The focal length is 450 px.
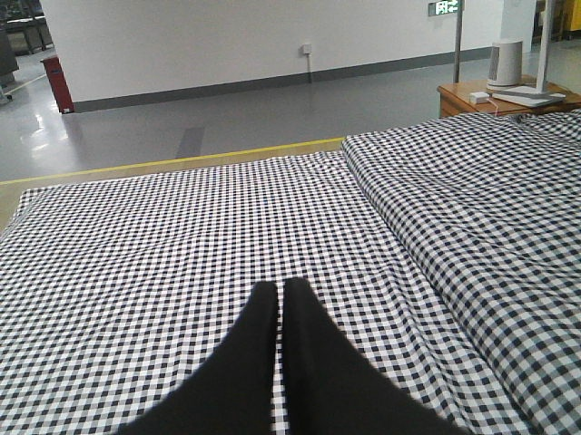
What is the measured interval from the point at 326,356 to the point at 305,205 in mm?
1070

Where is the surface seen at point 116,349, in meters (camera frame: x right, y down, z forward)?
(-0.271, 0.251, 0.756)

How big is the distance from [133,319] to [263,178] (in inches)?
24.67

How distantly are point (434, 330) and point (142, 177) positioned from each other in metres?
1.059

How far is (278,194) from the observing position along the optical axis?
1.224m

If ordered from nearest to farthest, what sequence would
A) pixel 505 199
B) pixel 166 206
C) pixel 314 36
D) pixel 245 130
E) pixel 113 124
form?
pixel 505 199, pixel 166 206, pixel 245 130, pixel 113 124, pixel 314 36

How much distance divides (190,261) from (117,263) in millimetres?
168

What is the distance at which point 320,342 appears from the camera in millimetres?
85

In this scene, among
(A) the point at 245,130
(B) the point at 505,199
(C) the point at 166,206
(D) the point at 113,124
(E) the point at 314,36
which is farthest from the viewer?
(E) the point at 314,36

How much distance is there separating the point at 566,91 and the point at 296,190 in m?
1.185

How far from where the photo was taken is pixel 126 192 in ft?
4.474

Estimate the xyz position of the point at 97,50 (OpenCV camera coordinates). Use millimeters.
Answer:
(-1775, -1459, 4425)

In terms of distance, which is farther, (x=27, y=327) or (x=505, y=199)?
(x=505, y=199)

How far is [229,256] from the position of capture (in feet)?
3.184

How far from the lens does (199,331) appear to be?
0.772 m

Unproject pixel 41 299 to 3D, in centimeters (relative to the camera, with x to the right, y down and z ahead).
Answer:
(-48.0, 20.3, 91.5)

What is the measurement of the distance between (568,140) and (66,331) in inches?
50.73

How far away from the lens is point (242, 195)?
124.6 cm

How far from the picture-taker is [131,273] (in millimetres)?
959

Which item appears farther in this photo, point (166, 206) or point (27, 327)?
point (166, 206)

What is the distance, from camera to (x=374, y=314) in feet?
2.488

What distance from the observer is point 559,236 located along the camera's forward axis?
75.4 centimetres

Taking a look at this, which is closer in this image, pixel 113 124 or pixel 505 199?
pixel 505 199
